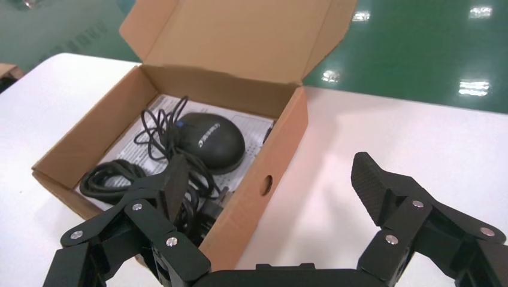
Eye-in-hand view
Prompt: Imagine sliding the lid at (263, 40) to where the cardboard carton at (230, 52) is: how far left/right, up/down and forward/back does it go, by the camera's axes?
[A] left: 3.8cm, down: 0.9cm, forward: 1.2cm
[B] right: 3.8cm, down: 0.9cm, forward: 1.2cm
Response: [A] left: 3.8cm, down: 0.9cm, forward: 1.2cm

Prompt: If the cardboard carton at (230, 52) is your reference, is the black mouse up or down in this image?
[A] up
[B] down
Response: [B] down

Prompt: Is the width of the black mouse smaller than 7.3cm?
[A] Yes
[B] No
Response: [A] Yes

